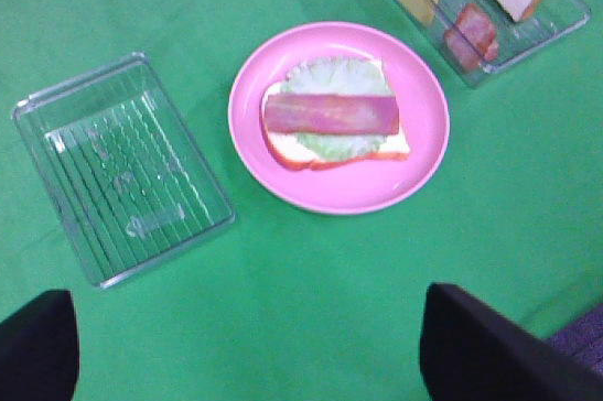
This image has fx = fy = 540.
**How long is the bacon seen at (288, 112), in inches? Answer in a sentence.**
End to end, the bacon seen at (288, 112) spans about 5.0 in.

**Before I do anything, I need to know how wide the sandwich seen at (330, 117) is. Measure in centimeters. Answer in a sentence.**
To fit around the sandwich seen at (330, 117), the fingers should spread 12.9 cm.

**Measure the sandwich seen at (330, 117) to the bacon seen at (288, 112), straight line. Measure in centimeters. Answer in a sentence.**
Measured point to point, the sandwich seen at (330, 117) and the bacon seen at (288, 112) are 4.0 cm apart.

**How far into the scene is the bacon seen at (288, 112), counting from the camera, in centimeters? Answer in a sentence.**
The range from the camera to the bacon seen at (288, 112) is 52.1 cm.

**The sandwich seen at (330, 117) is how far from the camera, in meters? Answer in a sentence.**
Seen from the camera, the sandwich seen at (330, 117) lies at a depth of 0.518 m.

